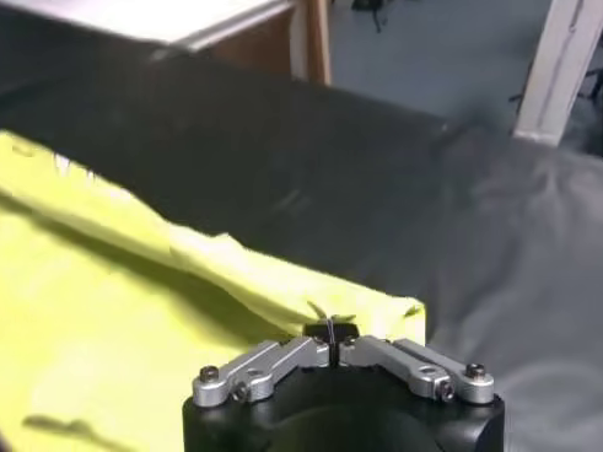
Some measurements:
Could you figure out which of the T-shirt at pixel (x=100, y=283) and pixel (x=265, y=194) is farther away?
pixel (x=265, y=194)
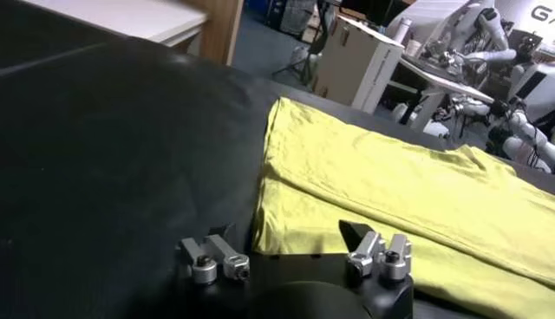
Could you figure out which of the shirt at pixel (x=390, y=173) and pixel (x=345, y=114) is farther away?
pixel (x=345, y=114)
